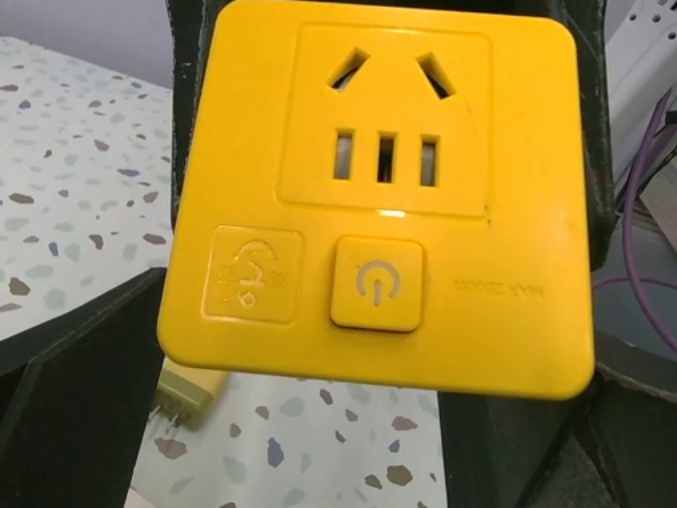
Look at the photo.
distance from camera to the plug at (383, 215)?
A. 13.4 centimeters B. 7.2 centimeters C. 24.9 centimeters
B

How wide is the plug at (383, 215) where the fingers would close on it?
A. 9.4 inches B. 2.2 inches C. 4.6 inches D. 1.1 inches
B

